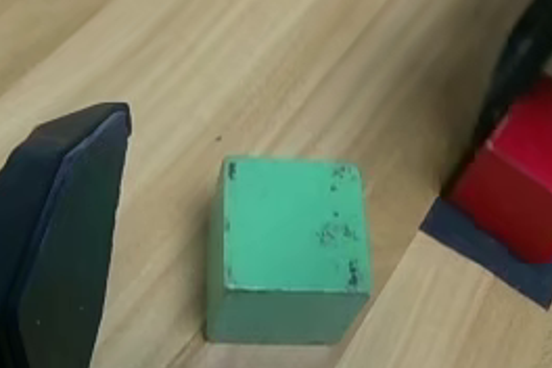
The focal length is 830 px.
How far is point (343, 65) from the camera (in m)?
0.312
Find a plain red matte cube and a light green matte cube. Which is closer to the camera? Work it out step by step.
Plain red matte cube: at (527, 189), depth ≈ 25.5 cm
Light green matte cube: at (291, 264), depth ≈ 21.6 cm
Depths: 21.6 < 25.5
Closer to the camera: light green matte cube
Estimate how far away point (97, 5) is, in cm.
30.5
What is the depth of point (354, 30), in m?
0.324
